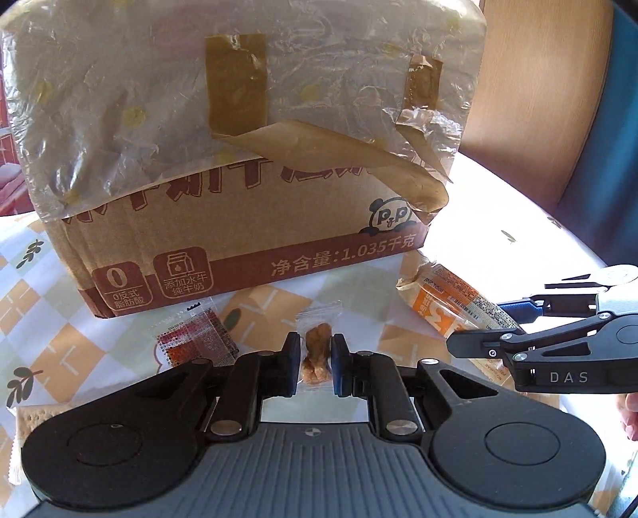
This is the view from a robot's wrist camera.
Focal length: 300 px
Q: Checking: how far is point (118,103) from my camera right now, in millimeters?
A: 96 mm
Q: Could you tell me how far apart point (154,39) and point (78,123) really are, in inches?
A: 2.0 in
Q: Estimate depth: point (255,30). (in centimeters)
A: 9.8 cm
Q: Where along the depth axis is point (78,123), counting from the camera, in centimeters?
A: 9.2 cm
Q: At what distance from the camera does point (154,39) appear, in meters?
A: 0.083 m
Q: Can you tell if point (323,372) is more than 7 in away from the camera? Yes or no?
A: no
